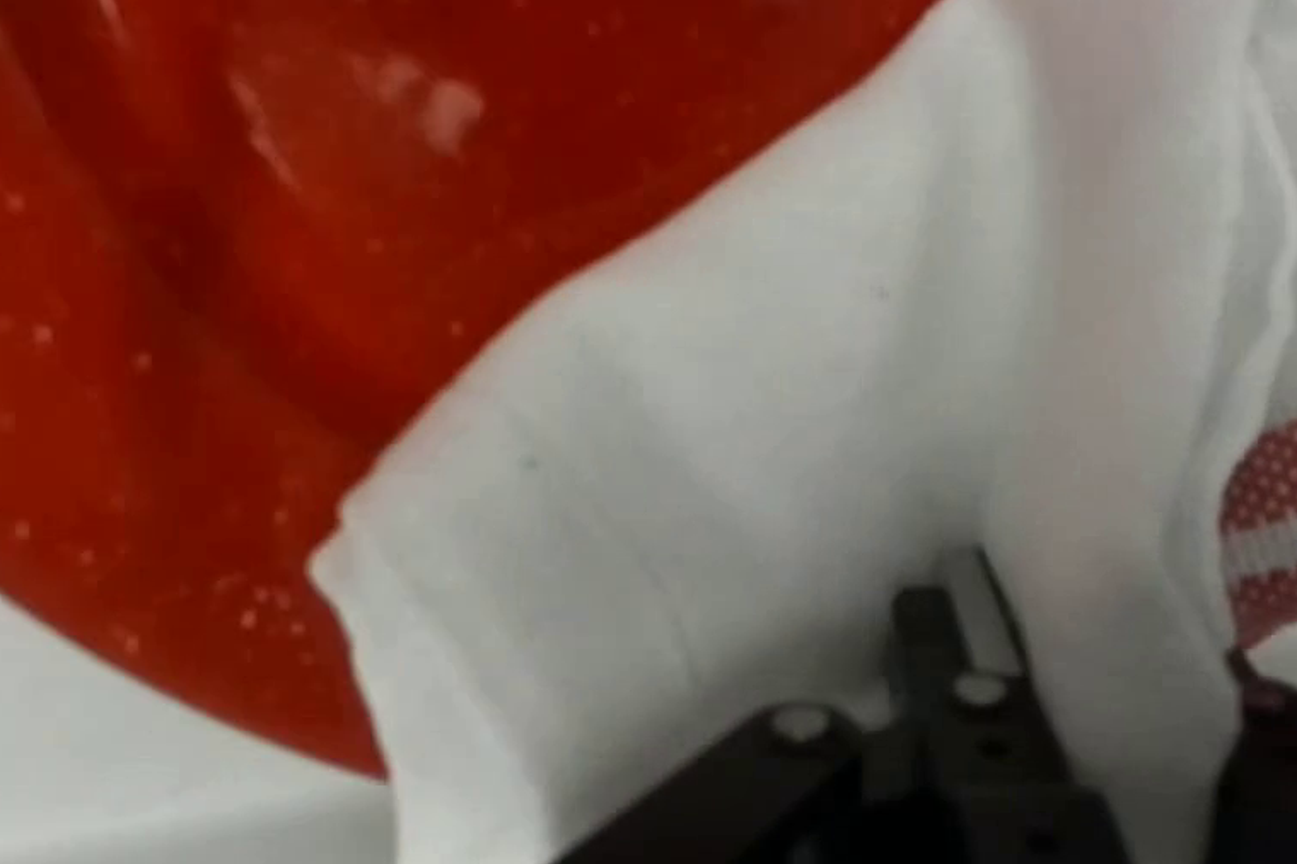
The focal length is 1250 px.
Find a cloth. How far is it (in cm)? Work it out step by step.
Pixel: (1159, 308)
Edge pixels: (744, 167), (1209, 791)
Span in the image = sqrt((1209 - 744)^2 + (791 - 167)^2) = 778 px
Actual span: about 8.6 cm
Distance from the camera = focal length * actual span / span in the image = 1250 * 8.6 / 778 = 13.8 cm
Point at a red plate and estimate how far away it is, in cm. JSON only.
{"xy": [173, 145], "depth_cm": 13.6}
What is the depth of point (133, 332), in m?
0.137
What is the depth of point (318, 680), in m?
0.157
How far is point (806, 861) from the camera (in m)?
0.114
